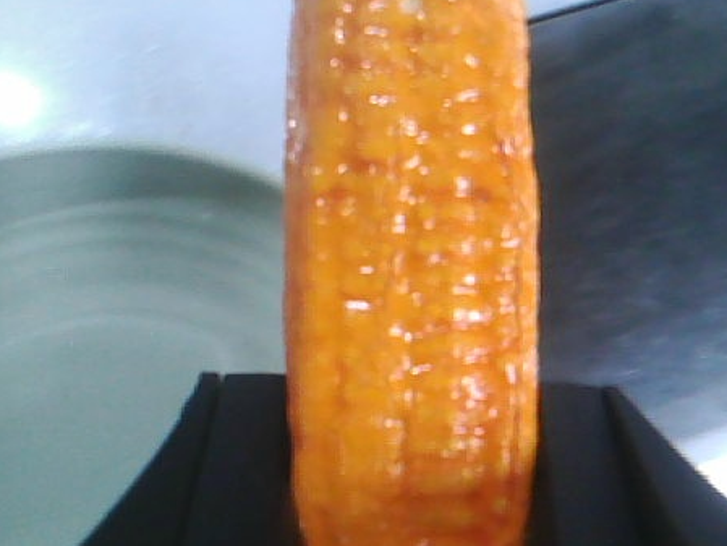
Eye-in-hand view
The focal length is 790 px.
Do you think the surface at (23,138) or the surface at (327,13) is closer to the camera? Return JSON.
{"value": "surface at (327,13)"}

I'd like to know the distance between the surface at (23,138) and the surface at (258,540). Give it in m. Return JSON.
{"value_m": 0.174}

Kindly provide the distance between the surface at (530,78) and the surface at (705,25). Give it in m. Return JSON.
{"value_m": 0.053}

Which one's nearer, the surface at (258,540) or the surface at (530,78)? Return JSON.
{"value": "surface at (258,540)"}

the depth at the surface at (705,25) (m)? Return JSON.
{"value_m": 0.209}

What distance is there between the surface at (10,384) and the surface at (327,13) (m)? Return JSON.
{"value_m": 0.148}

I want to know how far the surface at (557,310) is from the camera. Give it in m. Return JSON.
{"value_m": 0.191}

